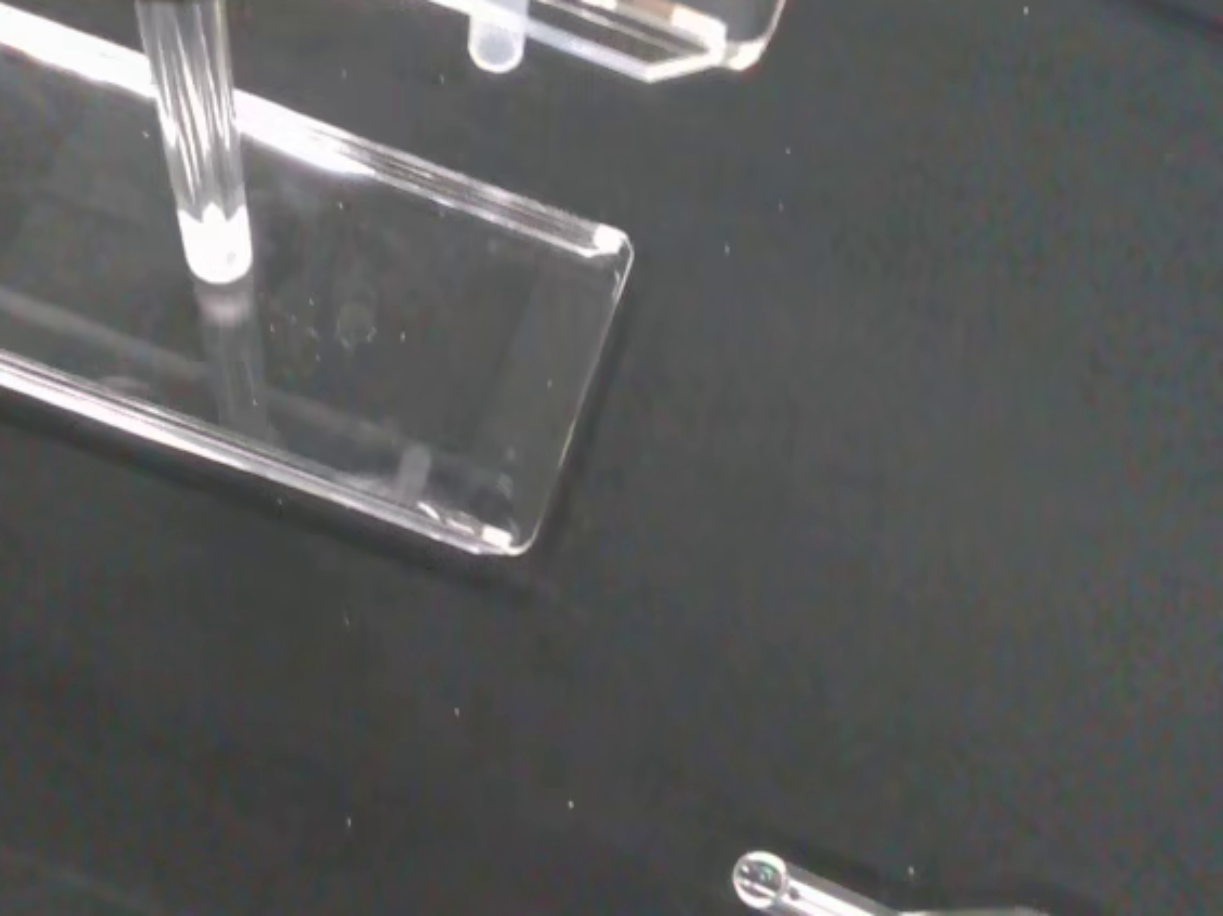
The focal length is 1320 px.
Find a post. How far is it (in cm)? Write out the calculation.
Pixel: (195, 128)
Opposite edges: (163, 144), (239, 135)
Apparent size = sqrt((239 - 163)**2 + (144 - 135)**2) = 77 px
Physical size ~ 1.6 cm
Distance from the camera = focal length * physical size / apparent size = 1320 * 1.6 / 77 = 27.4 cm
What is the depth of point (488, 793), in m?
0.30
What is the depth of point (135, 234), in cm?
34.3
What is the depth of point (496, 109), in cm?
37.6
